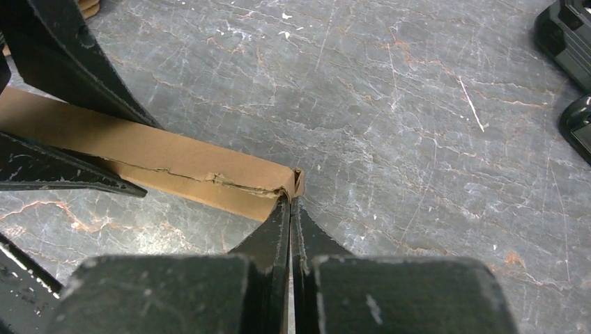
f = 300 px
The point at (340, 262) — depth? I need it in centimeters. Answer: 3.3 cm
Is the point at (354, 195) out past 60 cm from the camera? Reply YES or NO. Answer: NO
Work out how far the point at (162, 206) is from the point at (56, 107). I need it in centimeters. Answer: 14.4 cm
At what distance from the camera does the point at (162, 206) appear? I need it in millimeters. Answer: 285 mm
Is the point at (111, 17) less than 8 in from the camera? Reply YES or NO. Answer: NO
